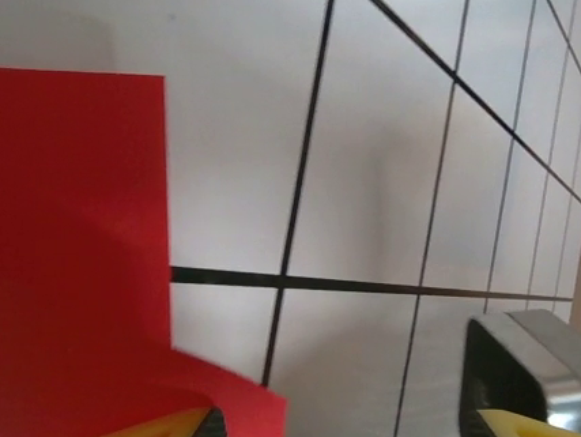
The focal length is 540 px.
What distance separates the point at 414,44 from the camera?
0.696ft

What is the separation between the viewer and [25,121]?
9.9cm

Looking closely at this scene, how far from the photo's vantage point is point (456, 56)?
0.245m

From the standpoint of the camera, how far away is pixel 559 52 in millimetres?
388

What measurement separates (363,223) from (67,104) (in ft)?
0.389

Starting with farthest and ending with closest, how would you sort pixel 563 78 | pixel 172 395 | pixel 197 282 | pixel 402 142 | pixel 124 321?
1. pixel 563 78
2. pixel 402 142
3. pixel 197 282
4. pixel 124 321
5. pixel 172 395

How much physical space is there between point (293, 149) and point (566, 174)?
1.242 ft

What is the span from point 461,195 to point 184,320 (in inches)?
7.03

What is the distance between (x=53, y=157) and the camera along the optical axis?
10.3 cm

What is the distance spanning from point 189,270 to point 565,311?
0.496m

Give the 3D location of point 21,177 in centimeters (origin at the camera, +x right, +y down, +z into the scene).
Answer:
(-4.8, -0.7, 10.0)

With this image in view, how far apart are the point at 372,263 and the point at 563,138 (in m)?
0.311

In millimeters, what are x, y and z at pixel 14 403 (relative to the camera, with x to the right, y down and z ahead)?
(-45, 30, 90)

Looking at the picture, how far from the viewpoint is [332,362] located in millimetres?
192

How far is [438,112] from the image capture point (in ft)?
0.778

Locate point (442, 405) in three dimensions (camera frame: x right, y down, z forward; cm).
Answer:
(8.3, 10.1, 28.2)

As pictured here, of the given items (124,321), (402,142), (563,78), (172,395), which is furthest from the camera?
(563,78)

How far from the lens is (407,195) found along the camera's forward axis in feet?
0.731

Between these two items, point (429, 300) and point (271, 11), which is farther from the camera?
point (429, 300)

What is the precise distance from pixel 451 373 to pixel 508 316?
0.158m

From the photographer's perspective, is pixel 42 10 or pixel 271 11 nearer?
pixel 42 10

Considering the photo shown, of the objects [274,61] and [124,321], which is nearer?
[124,321]

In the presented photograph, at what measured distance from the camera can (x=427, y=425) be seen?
0.270 m
